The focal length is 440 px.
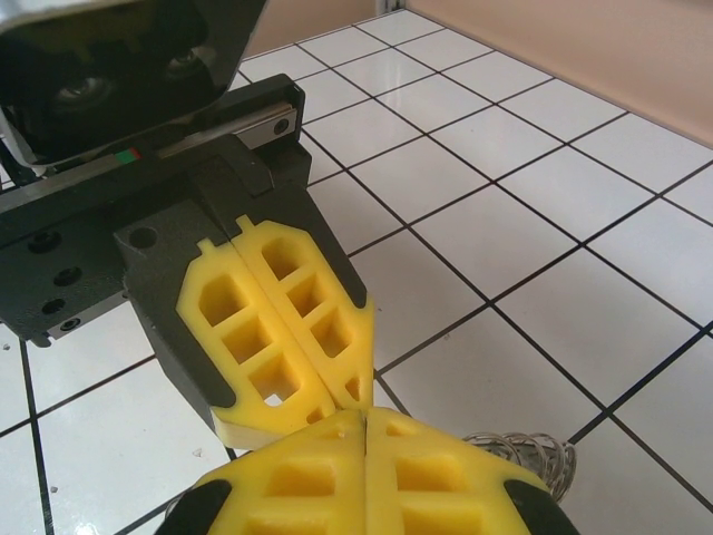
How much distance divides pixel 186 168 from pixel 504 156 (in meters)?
0.38

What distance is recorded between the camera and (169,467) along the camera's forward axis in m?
0.26

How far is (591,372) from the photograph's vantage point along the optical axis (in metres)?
0.28

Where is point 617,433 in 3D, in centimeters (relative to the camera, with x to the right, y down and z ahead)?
(15.2, 9.4, 25.4)

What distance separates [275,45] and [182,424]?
1.841 feet

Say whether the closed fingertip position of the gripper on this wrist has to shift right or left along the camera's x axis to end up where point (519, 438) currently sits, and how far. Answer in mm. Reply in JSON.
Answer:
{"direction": "right", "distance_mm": 93}

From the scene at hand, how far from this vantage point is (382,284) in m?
0.34

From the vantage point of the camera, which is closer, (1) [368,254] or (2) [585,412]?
(2) [585,412]

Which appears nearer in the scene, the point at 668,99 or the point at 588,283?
the point at 588,283

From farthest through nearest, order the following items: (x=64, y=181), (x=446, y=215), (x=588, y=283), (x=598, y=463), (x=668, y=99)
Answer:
(x=668, y=99) → (x=446, y=215) → (x=588, y=283) → (x=598, y=463) → (x=64, y=181)

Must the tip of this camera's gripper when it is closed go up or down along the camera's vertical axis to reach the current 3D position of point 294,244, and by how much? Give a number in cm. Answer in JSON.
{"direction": "up", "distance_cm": 4.2}

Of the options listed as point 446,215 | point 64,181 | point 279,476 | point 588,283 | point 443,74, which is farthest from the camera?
point 443,74

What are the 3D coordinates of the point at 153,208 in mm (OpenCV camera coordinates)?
(-53, -16, 114)

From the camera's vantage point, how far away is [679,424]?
10.03 inches

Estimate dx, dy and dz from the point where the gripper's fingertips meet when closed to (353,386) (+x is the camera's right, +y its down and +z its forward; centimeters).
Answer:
(-0.3, -0.5, 1.9)

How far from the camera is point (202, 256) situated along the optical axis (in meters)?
0.11

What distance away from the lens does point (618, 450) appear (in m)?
0.25

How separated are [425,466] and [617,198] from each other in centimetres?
39.1

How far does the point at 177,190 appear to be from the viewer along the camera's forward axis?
0.12 metres

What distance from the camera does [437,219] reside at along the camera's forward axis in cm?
38.0

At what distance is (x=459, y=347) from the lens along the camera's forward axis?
0.30m

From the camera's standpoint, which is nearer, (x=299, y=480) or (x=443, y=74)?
(x=299, y=480)

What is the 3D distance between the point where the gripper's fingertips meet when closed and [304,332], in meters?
0.03

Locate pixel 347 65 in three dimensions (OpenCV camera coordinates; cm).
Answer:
(-1.2, -27.4, 58.0)

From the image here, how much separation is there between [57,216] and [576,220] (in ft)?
1.22

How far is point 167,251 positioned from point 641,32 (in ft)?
1.81

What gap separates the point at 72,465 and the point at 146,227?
0.23 meters
